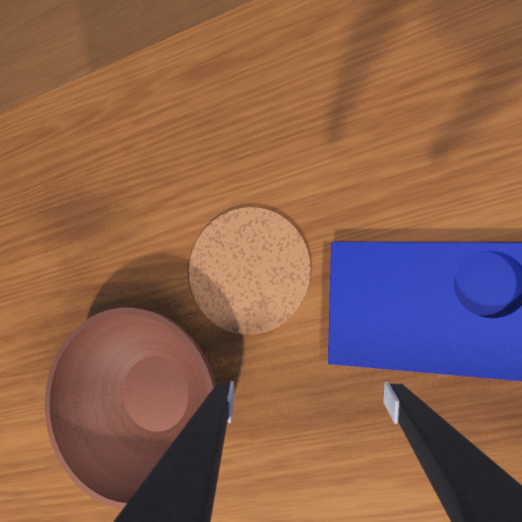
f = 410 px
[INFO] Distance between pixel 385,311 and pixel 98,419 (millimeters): 242 mm
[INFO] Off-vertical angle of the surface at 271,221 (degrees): 90 degrees
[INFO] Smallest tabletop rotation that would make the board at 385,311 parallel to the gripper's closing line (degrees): 2 degrees
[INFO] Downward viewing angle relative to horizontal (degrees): 73 degrees
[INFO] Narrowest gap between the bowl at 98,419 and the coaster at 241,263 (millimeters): 25 mm
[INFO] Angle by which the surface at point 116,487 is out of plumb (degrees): 24 degrees
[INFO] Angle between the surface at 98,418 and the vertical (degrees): 50 degrees
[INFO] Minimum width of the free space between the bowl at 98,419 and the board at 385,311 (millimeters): 80 mm
